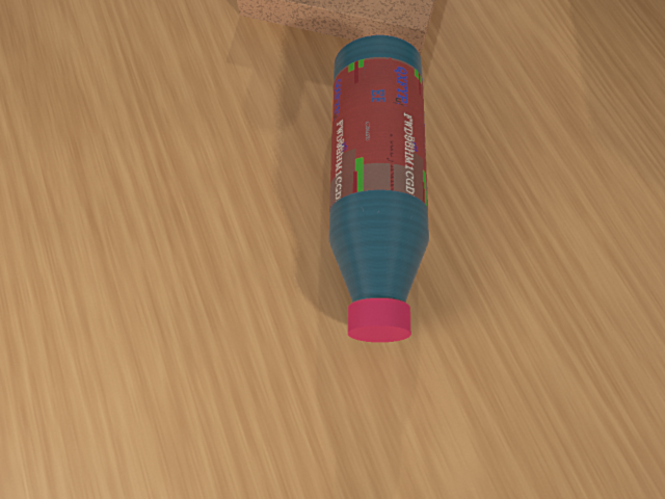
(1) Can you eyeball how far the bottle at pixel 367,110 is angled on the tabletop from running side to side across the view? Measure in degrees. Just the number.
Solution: 89
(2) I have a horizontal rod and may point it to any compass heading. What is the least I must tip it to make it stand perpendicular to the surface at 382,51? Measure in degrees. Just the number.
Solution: 88
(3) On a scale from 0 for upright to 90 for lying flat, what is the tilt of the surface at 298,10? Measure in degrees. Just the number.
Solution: 0
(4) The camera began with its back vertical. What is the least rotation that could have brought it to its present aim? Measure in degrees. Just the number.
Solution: 67
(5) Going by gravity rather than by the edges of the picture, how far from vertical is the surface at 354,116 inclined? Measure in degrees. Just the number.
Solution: 58
